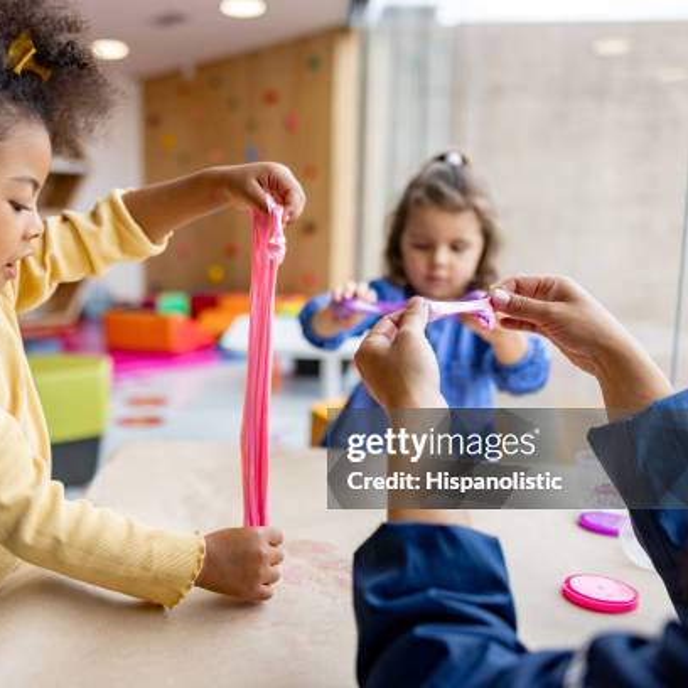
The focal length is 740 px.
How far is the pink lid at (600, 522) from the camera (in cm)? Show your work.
Opposite edges: (576, 518), (622, 526)
Physical size: about 5.4 cm
Apparent size = sqrt((622 - 576)^2 + (526 - 518)^2) = 47 px
Distance = focal length * physical size / apparent size = 740 * 5.4 / 47 = 85.0 cm
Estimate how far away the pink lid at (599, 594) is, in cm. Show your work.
Opposite edges: (561, 586), (638, 602)
Physical size: about 7.4 cm
Apparent size = sqrt((638 - 561)^2 + (602 - 586)^2) = 79 px
Distance = focal length * physical size / apparent size = 740 * 7.4 / 79 = 69.3 cm
